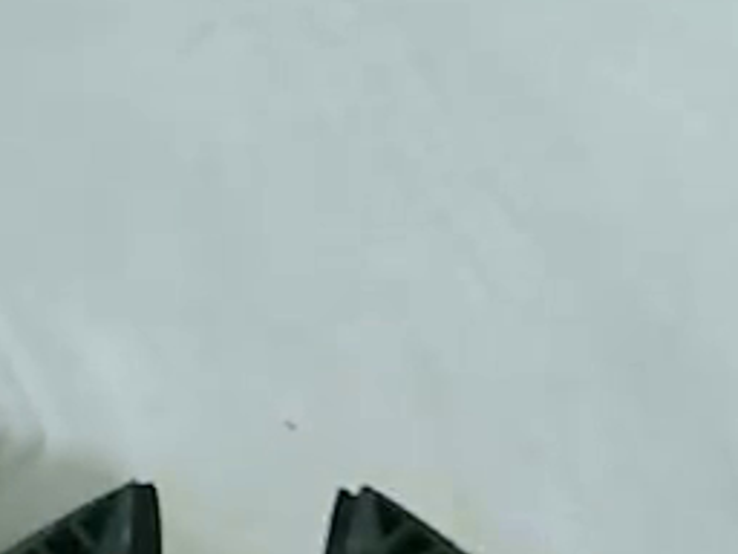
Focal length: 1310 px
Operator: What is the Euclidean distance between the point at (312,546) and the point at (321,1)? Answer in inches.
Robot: 3.4
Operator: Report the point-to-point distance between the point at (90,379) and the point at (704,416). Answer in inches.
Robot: 3.6
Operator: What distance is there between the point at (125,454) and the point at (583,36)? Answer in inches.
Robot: 3.7
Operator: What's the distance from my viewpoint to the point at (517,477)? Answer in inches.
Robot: 7.3
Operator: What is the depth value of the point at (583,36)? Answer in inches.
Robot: 7.9
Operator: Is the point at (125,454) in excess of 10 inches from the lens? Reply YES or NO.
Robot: NO
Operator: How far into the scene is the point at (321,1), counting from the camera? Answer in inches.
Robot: 8.4
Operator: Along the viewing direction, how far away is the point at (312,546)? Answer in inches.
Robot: 7.4
